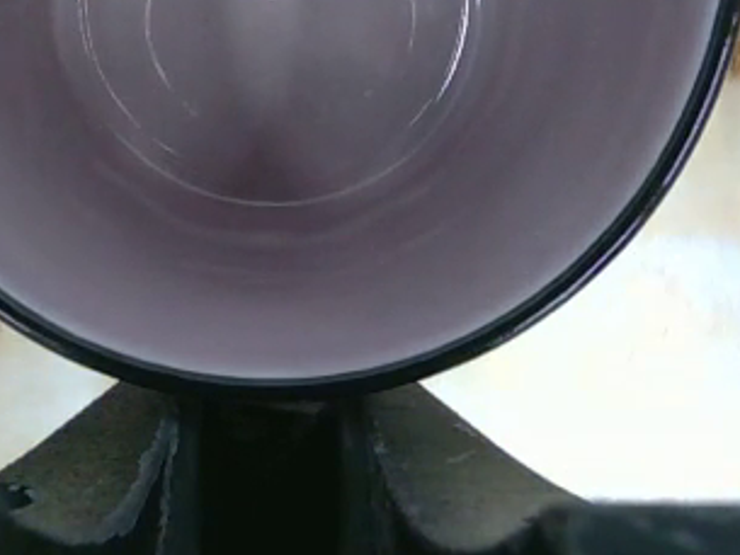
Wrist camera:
[request] What's the range from the camera to point 42,81? [meters]
[reply] 0.117 m
[request] Work out how far point 544,190 is from the camera's viewpoint. [meters]
[reply] 0.102 m
[request] By what amount is point 595,95 deeper than point 484,507? [meters]
[reply] 0.029 m
[request] Depth-wise, point 595,212 or point 649,430: which comes first?
[reply] point 595,212
[request] How distant is point 595,212 from point 42,81? [meters]
[reply] 0.070 m
[request] Is point 234,415 nearer than 0.15 m to the camera or not?
[reply] yes
